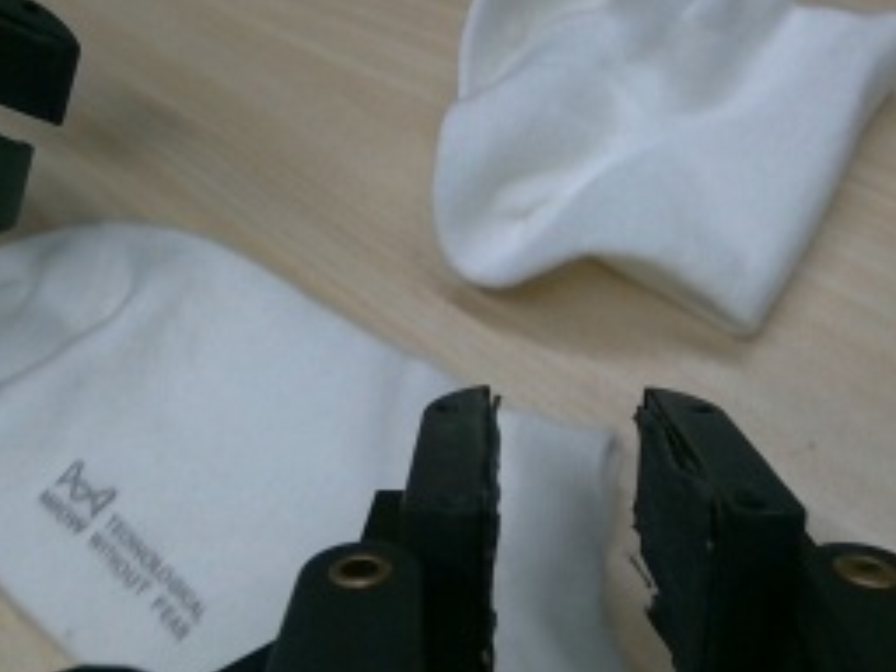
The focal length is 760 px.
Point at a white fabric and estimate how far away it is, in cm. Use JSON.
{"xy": [663, 110], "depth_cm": 16.1}
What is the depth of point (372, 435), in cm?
14.4
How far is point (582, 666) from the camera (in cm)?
11.9
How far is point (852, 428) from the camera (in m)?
0.135
